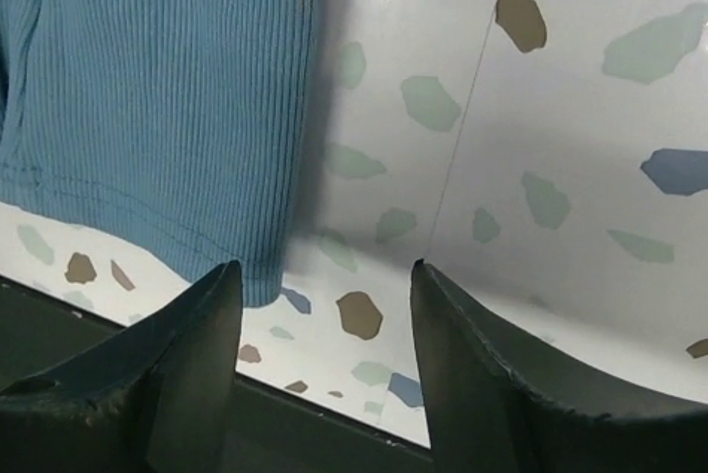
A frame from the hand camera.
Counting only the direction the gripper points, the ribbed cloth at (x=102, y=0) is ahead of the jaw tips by 5.1 cm.
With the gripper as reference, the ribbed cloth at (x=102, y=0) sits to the left.
